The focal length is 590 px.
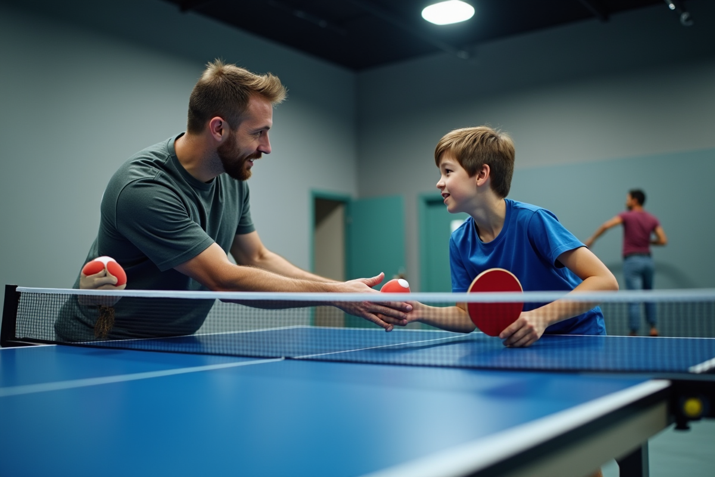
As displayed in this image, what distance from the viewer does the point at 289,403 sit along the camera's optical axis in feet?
3.90

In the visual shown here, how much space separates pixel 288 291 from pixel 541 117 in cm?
642

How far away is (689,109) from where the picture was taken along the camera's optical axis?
6.95 metres

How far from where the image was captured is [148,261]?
257 centimetres

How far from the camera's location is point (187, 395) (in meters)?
1.28

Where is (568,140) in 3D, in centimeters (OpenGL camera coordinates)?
(273, 127, -767)

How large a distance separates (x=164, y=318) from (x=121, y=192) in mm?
639

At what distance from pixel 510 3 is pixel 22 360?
21.6 feet

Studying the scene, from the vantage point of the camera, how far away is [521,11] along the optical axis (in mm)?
7168

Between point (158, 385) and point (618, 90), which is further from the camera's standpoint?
point (618, 90)

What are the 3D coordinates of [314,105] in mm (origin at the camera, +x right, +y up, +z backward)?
(-622, 1936, -8633)

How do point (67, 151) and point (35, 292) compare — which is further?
point (67, 151)

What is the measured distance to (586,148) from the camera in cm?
757

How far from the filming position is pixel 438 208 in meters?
8.59

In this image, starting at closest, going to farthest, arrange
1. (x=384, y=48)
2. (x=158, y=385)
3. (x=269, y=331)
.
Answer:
(x=158, y=385) < (x=269, y=331) < (x=384, y=48)

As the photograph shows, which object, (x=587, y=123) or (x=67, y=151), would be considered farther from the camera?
(x=587, y=123)

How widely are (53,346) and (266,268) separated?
1.17m

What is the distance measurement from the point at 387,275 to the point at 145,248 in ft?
21.7

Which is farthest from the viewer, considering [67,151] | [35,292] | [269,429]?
[67,151]

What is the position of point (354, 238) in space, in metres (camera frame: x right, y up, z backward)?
(-0.04, 0.00, -9.14)

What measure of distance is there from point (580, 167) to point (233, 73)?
5914 millimetres

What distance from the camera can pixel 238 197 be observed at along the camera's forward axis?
3.00m

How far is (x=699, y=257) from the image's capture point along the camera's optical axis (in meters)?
6.76
